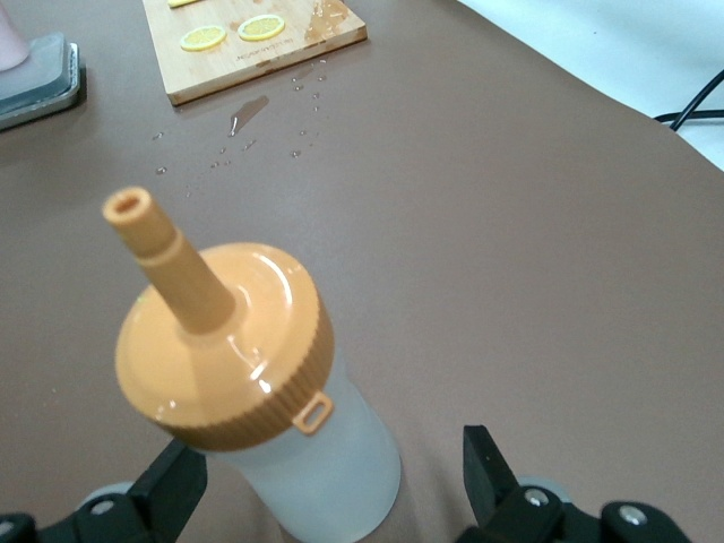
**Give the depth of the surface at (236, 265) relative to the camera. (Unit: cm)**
11 cm

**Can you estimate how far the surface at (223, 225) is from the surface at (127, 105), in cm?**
26 cm

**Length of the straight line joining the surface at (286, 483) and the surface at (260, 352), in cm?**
6 cm

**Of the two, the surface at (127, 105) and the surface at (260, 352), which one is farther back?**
the surface at (127, 105)

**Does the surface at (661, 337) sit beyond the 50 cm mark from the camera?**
no

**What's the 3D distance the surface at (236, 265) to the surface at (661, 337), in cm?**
25 cm

